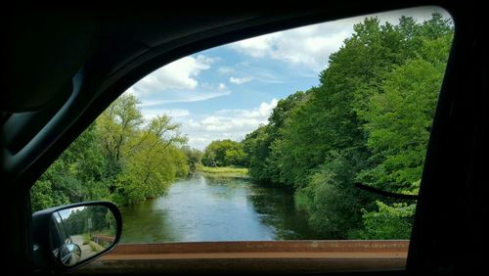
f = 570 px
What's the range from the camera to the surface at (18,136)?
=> 4.3 ft
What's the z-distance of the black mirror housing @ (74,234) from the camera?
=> 4.5 ft
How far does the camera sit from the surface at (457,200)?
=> 4.4 ft
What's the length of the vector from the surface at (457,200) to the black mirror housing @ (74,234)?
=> 3.0 ft
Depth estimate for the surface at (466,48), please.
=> 4.4 ft
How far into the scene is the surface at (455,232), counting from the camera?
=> 4.4 ft
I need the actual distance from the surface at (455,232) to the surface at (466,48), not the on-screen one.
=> 1.4 ft
